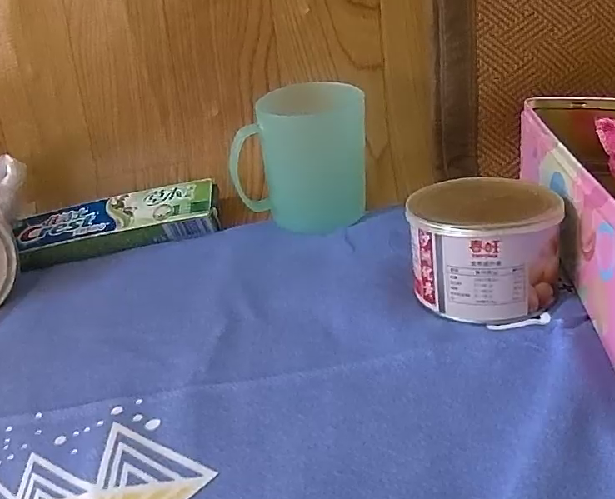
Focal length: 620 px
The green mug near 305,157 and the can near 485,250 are 18.1 cm apart.
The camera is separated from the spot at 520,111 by 48.6 cm.
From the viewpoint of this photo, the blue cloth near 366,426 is 24.6 cm away.
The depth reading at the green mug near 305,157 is 43.3 cm.
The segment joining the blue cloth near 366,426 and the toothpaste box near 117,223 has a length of 30.8 cm.
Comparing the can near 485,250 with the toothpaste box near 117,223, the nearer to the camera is the can.
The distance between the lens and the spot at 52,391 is 30.8 cm.
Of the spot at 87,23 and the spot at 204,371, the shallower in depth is the spot at 204,371.
